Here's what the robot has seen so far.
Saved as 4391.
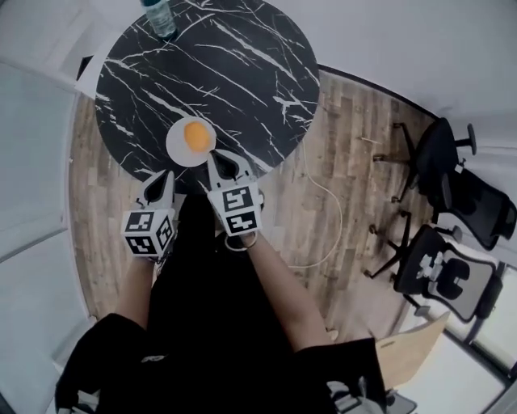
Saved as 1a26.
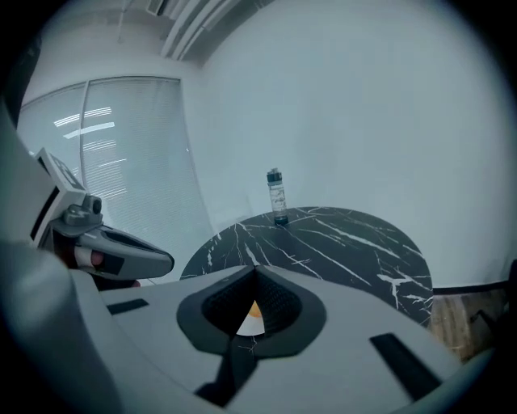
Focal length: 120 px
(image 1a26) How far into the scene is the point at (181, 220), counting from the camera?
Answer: 116.9 cm
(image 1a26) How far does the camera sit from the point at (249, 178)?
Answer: 100.8 cm
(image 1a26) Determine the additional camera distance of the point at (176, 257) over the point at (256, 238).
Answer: 59.9 cm
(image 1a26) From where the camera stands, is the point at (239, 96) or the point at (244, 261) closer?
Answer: the point at (244, 261)
